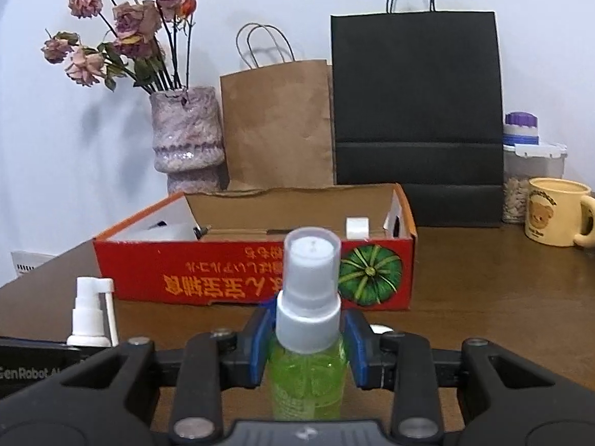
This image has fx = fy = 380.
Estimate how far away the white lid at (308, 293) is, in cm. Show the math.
Physical span ≈ 4.1 cm
Opposite edges: (306, 353), (312, 227)
Span in the image = sqrt((312 - 306)^2 + (353 - 227)^2) = 126 px
Distance = focal length * physical span / span in the image = 380 * 4.1 / 126 = 12.4 cm
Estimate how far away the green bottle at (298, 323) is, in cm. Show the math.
Physical span ≈ 2.0 cm
Opposite edges: (275, 323), (339, 324)
Span in the image = sqrt((339 - 275)^2 + (324 - 323)^2) = 64 px
Distance = focal length * physical span / span in the image = 380 * 2.0 / 64 = 11.9 cm
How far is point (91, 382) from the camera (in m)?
0.070
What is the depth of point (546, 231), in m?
0.445
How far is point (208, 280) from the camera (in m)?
0.355
